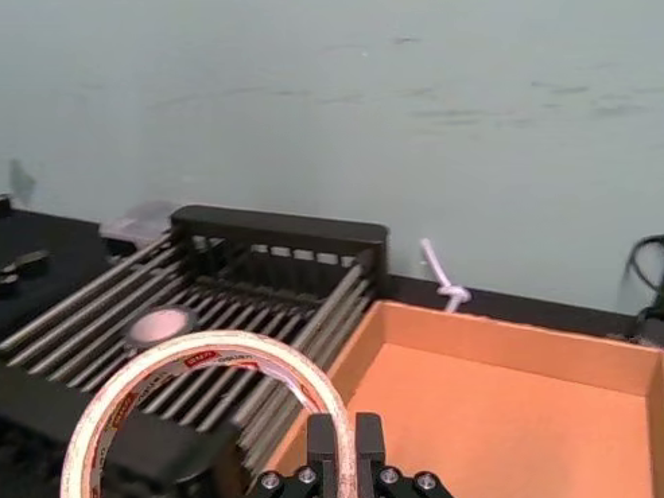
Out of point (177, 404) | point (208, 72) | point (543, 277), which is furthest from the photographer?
point (208, 72)

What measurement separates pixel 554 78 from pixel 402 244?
201mm

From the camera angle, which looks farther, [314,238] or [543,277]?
[543,277]

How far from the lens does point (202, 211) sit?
1.634ft

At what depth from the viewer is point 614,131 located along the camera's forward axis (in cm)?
39.5

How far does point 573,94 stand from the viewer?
1.303 feet

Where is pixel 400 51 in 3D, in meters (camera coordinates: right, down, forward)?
(0.057, -0.163, 0.443)

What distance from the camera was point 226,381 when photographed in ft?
1.298

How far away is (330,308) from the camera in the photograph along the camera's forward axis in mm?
351

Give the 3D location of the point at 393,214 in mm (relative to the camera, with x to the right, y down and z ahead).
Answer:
(59, -33, 515)

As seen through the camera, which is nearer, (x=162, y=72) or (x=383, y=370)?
(x=383, y=370)

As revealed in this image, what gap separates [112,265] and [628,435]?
541 millimetres

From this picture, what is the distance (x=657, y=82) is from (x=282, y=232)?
296mm

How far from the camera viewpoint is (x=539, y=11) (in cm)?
38.5

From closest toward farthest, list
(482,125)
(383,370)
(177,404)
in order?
1. (177,404)
2. (383,370)
3. (482,125)

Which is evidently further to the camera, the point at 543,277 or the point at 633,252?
the point at 543,277

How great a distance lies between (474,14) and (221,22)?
0.797ft

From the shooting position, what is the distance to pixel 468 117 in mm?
441

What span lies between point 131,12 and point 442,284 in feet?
1.410

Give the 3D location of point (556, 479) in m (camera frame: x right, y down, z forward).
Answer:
(0.131, 0.135, 0.305)

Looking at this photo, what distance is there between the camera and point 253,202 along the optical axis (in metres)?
0.594

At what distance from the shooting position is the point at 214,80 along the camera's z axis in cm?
54.6

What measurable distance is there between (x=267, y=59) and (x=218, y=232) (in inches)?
6.75
